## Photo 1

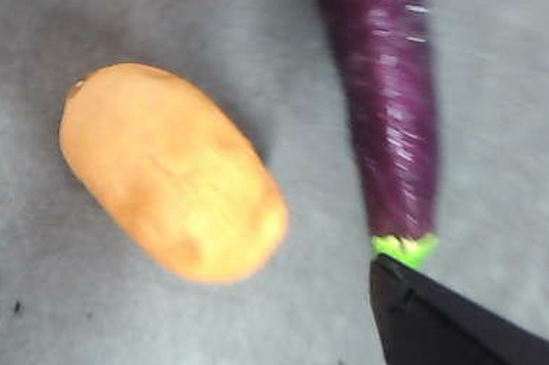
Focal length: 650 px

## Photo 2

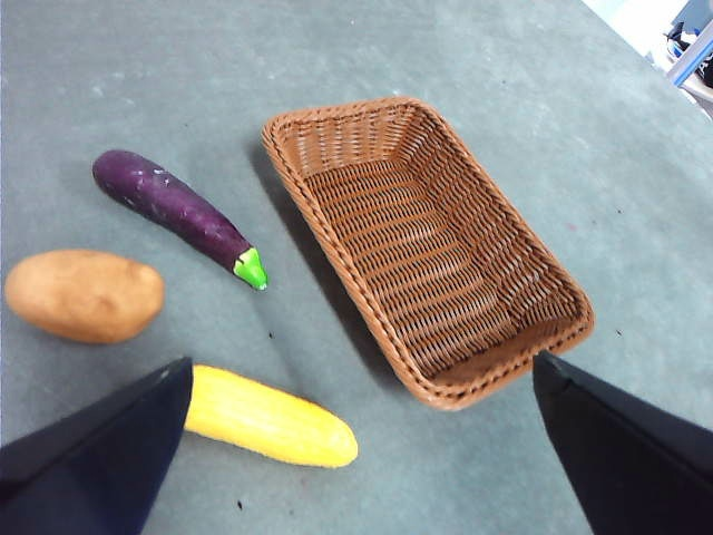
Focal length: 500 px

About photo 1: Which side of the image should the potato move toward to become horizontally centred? right
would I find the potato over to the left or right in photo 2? left
